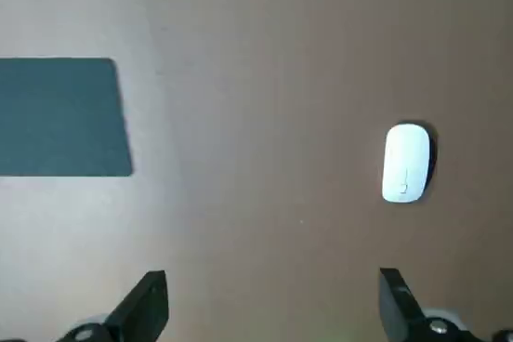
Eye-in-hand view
From the image, estimate how long the mouse near (406,162) really is.
0.114 m.
the mouse near (406,162), width
0.060 m.
Please report the distance between the lens and the mouse near (406,162).
0.489 m.
